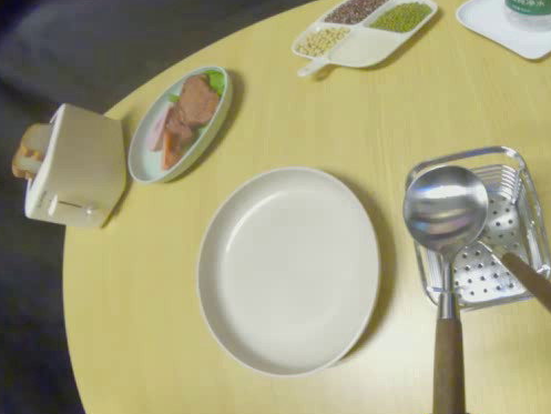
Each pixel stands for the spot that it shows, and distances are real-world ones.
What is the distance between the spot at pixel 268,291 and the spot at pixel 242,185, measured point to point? 12.5 cm
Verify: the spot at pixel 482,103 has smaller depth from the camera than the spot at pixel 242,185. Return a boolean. True
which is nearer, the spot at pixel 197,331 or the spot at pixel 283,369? The spot at pixel 283,369
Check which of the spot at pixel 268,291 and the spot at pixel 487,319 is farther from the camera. The spot at pixel 268,291
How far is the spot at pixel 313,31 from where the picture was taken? 47.9 cm
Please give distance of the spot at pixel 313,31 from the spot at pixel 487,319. 48.3 cm
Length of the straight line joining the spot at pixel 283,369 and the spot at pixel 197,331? 13.9 cm
